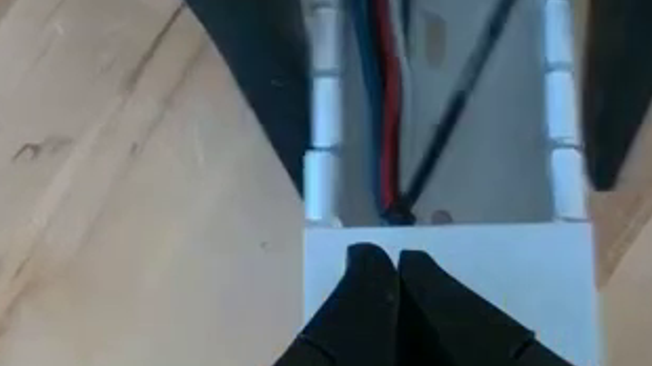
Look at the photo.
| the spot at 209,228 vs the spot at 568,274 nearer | the spot at 568,274 |
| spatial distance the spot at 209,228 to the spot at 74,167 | 0.043 m |
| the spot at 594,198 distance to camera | 0.164 m |
